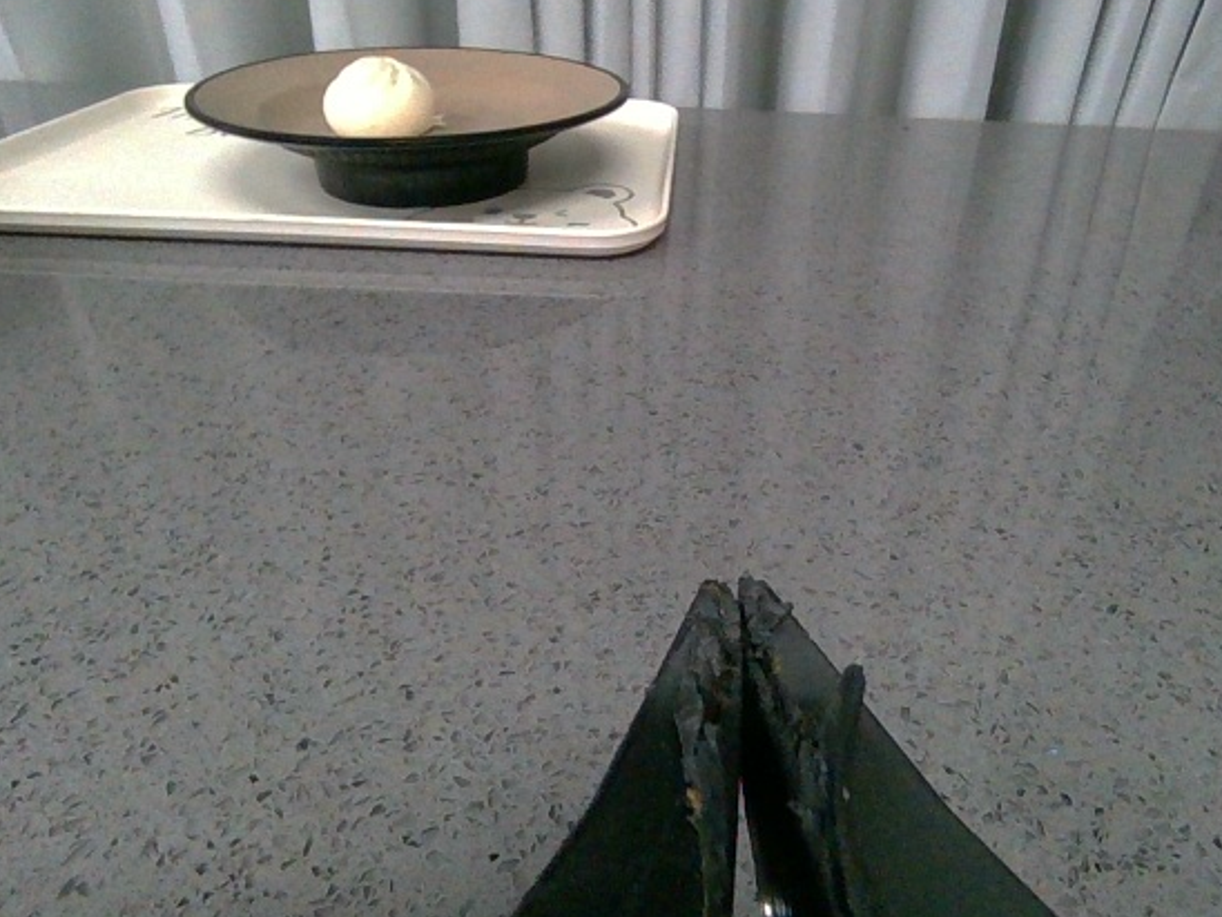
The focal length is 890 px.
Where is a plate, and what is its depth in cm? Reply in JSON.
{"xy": [502, 101], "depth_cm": 52.7}
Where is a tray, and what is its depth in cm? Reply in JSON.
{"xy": [121, 168], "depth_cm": 49.9}
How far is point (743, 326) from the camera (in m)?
0.34
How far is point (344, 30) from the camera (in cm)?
64.4
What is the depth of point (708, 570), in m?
0.22
